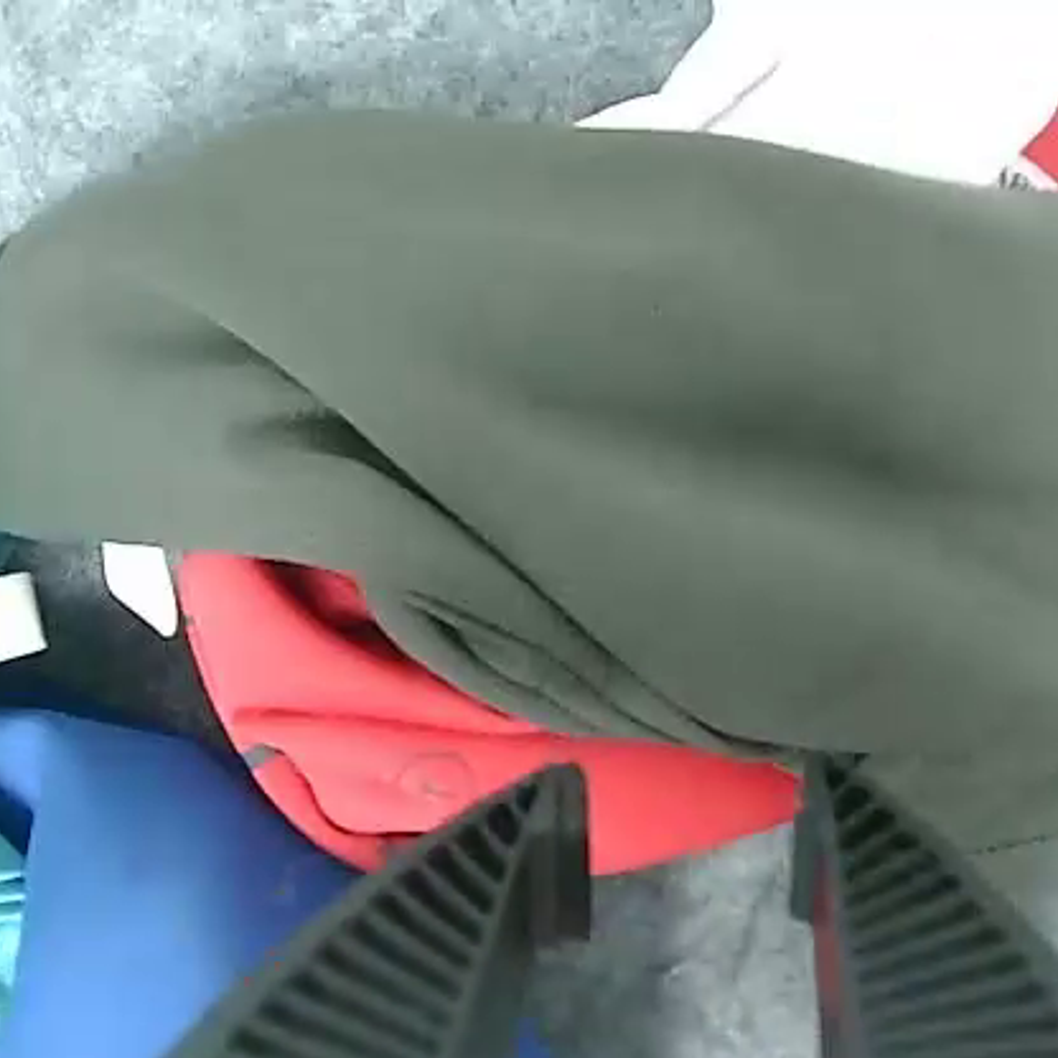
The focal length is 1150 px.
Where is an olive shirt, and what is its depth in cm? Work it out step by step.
Pixel: (802, 484)
Endpoints: (659, 738), (746, 144)
Apparent size = √((746 - 659)² + (738 - 144)²) = 600 px
True size ≈ 7.5 cm
Distance from the camera = focal length · true size / apparent size = 1150 · 7.5 / 600 = 14.4 cm
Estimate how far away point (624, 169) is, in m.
0.139
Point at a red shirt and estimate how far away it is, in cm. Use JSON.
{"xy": [448, 738], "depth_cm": 14.8}
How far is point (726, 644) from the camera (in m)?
0.145
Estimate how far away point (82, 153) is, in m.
0.200
